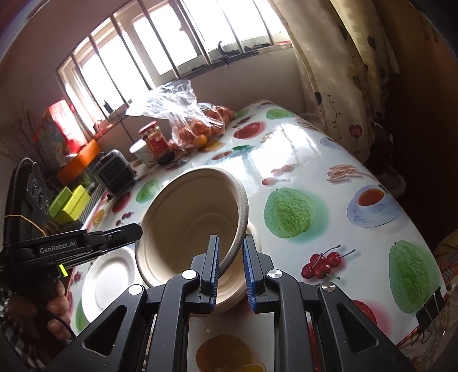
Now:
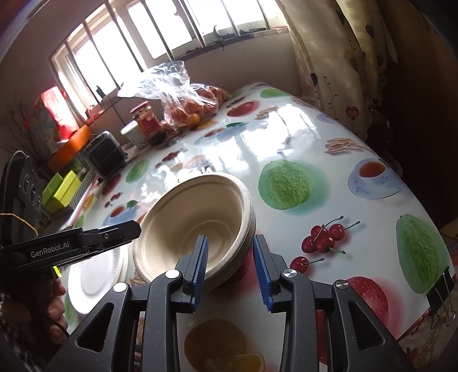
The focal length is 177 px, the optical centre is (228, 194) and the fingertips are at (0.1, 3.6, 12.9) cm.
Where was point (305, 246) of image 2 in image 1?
[305, 272]
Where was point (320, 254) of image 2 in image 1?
[317, 279]
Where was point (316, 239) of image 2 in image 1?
[314, 266]
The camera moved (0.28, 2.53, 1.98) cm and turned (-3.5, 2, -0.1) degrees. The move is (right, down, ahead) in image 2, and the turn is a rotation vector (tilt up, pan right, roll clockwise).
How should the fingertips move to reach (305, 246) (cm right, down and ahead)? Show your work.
In image 1: (305, 272)
Lens distortion: too large to triangulate
Depth ~ 16.0 cm
Right of the camera ~ 7.8 cm
Down from the camera ~ 5.2 cm
From the fingertips = (right, down, depth) - fingertips = (7.8, 5.2, 16.0) - (0.1, 3.6, 12.9) = (7.7, 1.6, 3.1) cm
Is that point where the fingertips would close? no
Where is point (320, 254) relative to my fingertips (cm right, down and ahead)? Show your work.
In image 1: (317, 279)
Lens distortion: too large to triangulate
Depth ~ 14.8 cm
Right of the camera ~ 8.9 cm
Down from the camera ~ 5.8 cm
From the fingertips = (right, down, depth) - fingertips = (8.9, 5.8, 14.8) - (0.1, 3.6, 12.9) = (8.8, 2.2, 1.9) cm
Is that point where the fingertips would close? no
